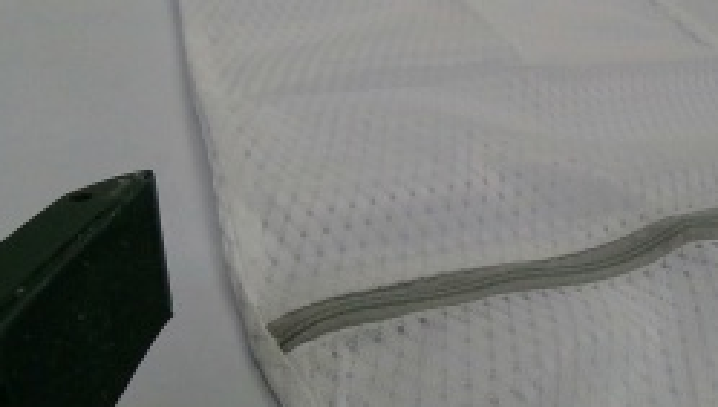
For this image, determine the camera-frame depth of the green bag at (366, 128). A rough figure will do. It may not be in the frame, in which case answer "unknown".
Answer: unknown
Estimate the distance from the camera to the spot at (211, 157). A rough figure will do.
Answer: ~24 cm
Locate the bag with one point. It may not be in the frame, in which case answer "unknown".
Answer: (471, 99)
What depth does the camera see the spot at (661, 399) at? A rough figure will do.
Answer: ~19 cm
